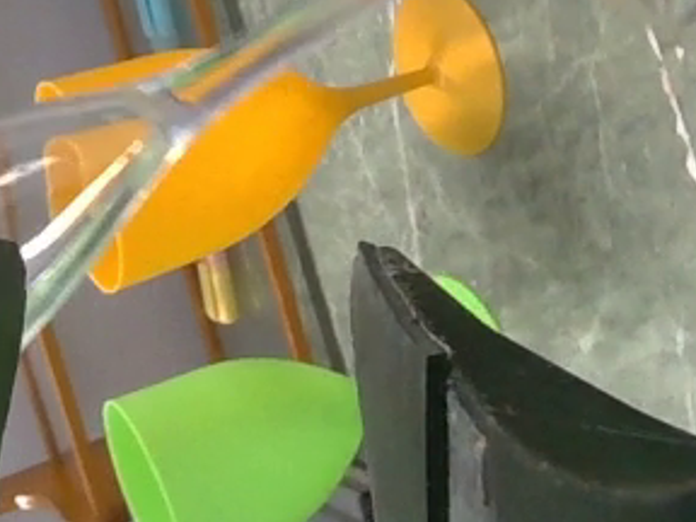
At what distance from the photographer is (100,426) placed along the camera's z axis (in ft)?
2.484

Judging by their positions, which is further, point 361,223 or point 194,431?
point 361,223

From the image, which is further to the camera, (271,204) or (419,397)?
(271,204)

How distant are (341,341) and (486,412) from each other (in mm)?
549

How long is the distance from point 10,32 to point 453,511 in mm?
706

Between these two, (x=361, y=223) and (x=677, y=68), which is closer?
(x=677, y=68)

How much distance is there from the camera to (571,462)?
0.076 m

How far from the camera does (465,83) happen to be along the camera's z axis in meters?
0.426

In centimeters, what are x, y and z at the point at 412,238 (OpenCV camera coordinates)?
(2.9, -1.2, 51.6)

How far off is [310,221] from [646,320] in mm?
259

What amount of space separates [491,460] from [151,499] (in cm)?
41.5

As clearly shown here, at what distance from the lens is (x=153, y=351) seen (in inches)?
30.64

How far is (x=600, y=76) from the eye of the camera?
0.365m

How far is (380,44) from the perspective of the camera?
475 mm

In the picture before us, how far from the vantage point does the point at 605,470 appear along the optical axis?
0.242ft

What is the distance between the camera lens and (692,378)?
38.2cm

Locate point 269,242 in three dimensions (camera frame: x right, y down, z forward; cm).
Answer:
(-4.8, -1.1, 62.5)
